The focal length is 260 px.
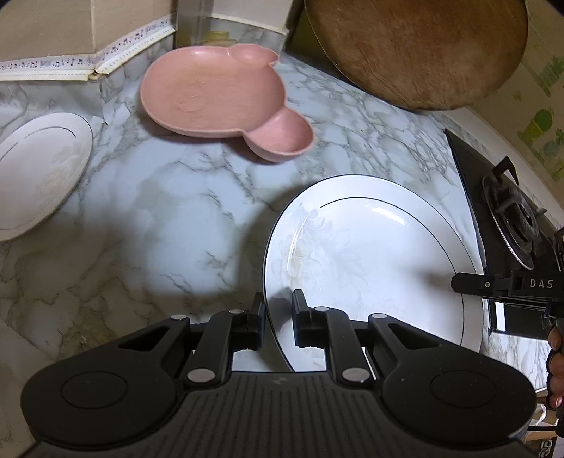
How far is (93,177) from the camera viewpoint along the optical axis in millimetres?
187

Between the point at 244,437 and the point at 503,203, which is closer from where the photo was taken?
the point at 244,437

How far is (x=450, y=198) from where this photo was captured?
32.2 cm

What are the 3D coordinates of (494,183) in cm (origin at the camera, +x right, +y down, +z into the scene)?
(42.5, -10.1, 38.5)

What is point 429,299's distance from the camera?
0.672 ft

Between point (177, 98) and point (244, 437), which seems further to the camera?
point (177, 98)

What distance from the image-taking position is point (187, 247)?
0.607ft

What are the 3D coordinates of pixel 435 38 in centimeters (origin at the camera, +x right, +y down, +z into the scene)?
(24.2, -30.4, 26.8)

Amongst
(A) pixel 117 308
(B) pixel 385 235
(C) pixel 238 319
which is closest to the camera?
(C) pixel 238 319

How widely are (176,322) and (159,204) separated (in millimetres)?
134

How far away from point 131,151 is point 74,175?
0.061m

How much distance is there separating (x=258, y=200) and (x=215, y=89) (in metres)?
0.171

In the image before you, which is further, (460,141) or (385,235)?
(460,141)

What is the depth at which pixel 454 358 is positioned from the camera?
0.188 feet

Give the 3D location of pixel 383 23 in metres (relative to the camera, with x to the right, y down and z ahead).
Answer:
(0.156, -0.316, 0.275)

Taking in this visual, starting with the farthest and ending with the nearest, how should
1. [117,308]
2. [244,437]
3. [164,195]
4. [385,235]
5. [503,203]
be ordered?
[503,203] → [385,235] → [164,195] → [117,308] → [244,437]

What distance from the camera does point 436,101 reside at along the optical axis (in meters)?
0.371

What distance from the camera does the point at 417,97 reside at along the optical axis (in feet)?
1.237

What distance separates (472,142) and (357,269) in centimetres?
55.8

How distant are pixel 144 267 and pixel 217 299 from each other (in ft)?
0.188

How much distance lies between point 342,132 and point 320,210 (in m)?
0.161

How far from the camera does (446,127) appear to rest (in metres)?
0.459

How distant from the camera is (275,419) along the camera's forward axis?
45 millimetres
